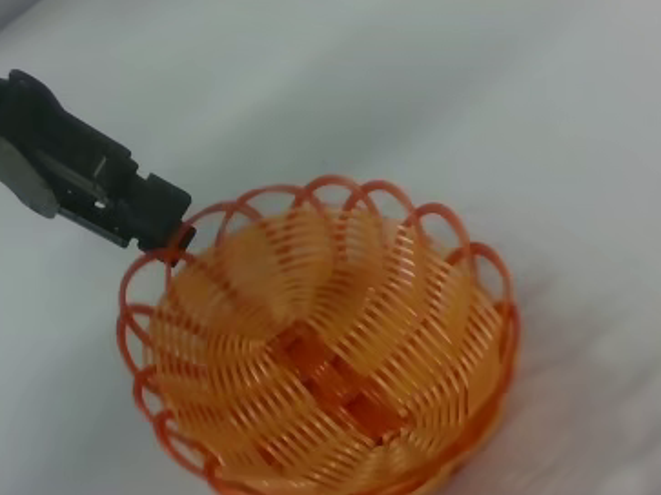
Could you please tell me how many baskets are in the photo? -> There is one basket in the photo.
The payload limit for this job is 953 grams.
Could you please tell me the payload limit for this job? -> The payload limit for this job is 953 grams.
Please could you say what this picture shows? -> The picture shows a black gripper at the rim of an orange woven basket on a pale surface.
Could you tell me how far apart the basket located at (317, 350) and point (113, 184) really are? (in centimeters) Roughly is fine. -> approximately 10 cm
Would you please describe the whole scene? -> An orange woven basket with a looped rim sits on a plain, whitish surface. A black gripper finger reaches in from the left and meets the basket's rim. The basket looks empty, and there are soft shadows on the surface around it.
What's the distance from my viewpoint to point (514, 224)? (in centimeters) Roughly is fine. -> approximately 43 cm
Please report the distance between the lens and point (623, 84). (in centimeters) Roughly is fine. -> approximately 46 cm
